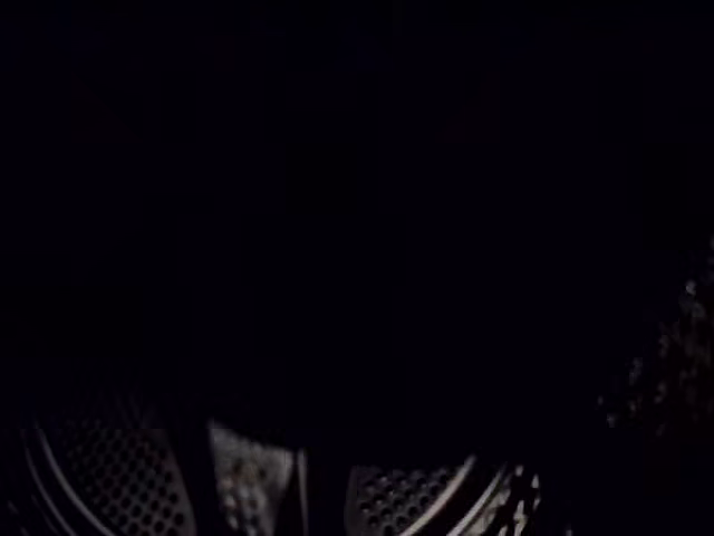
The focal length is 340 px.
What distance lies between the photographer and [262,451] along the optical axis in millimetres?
149
